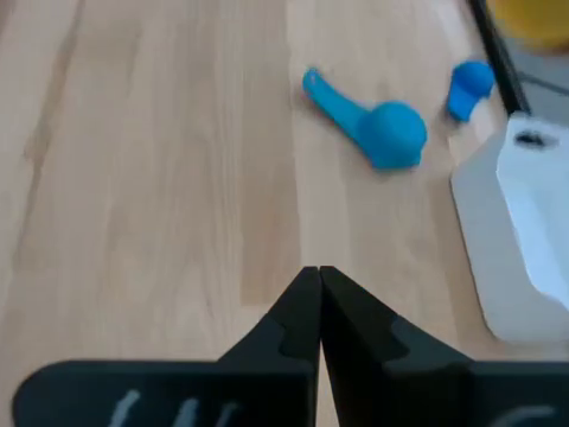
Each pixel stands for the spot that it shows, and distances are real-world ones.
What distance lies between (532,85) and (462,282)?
8.411 feet

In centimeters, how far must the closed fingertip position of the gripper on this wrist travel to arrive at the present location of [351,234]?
22.2

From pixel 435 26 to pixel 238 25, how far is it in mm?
288

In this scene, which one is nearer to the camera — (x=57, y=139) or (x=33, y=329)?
(x=33, y=329)

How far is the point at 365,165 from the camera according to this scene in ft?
1.195

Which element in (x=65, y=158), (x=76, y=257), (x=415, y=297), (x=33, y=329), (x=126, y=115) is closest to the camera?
(x=33, y=329)

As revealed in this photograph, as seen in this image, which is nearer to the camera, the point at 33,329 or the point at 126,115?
the point at 33,329

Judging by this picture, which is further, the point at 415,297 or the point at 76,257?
the point at 415,297

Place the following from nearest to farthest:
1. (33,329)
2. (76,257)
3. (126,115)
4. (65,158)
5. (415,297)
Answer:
1. (33,329)
2. (76,257)
3. (65,158)
4. (126,115)
5. (415,297)

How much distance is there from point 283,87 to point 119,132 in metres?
0.159

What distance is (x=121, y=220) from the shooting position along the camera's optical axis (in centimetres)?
26.1

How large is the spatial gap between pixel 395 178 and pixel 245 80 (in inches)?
6.65

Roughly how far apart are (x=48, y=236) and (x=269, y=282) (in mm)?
150

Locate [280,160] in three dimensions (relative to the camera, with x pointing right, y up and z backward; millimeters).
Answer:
(-4, 45, -330)

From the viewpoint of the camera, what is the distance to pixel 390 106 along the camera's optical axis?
0.356 m

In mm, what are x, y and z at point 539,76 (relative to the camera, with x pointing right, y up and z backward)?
(1611, 864, -2427)

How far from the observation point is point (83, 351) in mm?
221

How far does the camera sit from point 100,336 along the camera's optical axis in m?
0.228

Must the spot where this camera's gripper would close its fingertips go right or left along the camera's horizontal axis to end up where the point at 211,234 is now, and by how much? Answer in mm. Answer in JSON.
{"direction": "left", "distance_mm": 62}

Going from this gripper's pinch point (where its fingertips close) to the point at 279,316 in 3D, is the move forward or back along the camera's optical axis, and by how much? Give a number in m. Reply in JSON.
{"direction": "back", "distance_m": 0.036}

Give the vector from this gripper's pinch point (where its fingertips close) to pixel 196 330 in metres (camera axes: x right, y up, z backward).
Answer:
(-0.067, -0.057, -0.140)

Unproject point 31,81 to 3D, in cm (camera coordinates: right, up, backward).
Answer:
(-18.6, 9.7, -27.7)

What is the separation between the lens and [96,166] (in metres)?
0.269

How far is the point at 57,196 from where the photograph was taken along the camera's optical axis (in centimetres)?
25.1

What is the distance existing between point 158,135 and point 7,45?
12.7 centimetres

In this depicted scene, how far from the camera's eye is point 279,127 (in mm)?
345

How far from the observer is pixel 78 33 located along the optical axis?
1.011 feet
